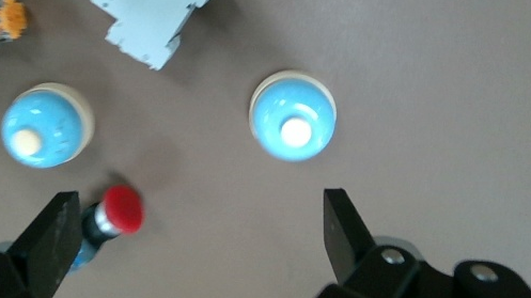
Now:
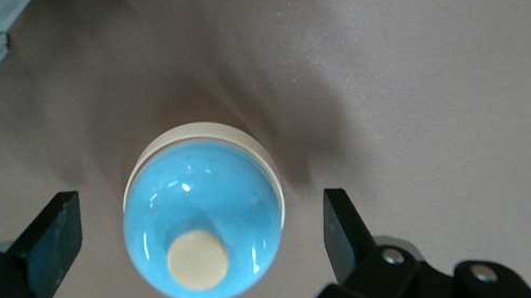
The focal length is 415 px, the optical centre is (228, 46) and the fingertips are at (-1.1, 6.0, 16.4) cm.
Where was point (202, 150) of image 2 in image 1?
[292, 84]
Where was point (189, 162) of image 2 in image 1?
[286, 90]
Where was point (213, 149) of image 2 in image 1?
[297, 83]
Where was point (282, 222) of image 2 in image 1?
[335, 117]
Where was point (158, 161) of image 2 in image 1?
[270, 90]
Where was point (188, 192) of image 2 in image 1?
[288, 102]
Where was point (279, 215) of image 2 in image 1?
[333, 114]
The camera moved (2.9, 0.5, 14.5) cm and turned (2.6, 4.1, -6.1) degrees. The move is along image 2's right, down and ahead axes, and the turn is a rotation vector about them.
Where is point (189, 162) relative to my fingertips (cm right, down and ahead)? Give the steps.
Match in image 1: (286, 90)
Lens distortion: small
Corrected for the turn = (286, 90) rotated by (-2.6, -4.1, 6.1) degrees = (250, 113)
Disparity in x = 250 - 189 = 61 px
Pixels from centre = 250 - 228 = 22 px
Depth = (focal length * move right - pixels from centre * move ahead) / disparity = (415 * 2.9 - 22 * 14.5) / 61 = (1203.5 - 319) / 61 = 884.5 / 61 = 14.5 cm
Right of the camera = (x - centre x) * depth / focal length = (189 - 228) * 14.5 / 415 = -1.4 cm
Down from the camera = (y - centre y) * depth / focal length = (162 - 46) * 14.5 / 415 = 4.1 cm
Offset = (right, down, depth) - fingertips = (-1.4, 4.1, 14.5) - (-1.1, 6.0, 16.4) = (-0.3, -1.9, -1.9) cm
Is that point where the fingertips would close? no
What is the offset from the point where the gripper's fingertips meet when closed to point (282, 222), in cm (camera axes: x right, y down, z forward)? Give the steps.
Match in image 1: (335, 117)
Lens distortion: small
Corrected for the turn = (335, 117) rotated by (-2.6, -4.1, 6.1) degrees = (296, 145)
Disparity in y = 145 - 222 = -77 px
Pixels from centre = 145 - 46 = 99 px
Depth = (focal length * move down - pixels from centre * move ahead) / disparity = (415 * 0.5 - 99 * 14.5) / (-77) = (207.5 - 1435.5) / (-77) = -1228 / (-77) = 15.9 cm
Right of the camera = (x - centre x) * depth / focal length = (282 - 228) * 15.9 / 415 = 2.1 cm
Down from the camera = (y - centre y) * depth / focal length = (222 - 46) * 15.9 / 415 = 6.7 cm
Offset = (right, down, depth) - fingertips = (2.1, 6.7, 15.9) - (-1.1, 6.0, 16.4) = (3.2, 0.7, -0.5) cm
Is that point where the fingertips would close? maybe
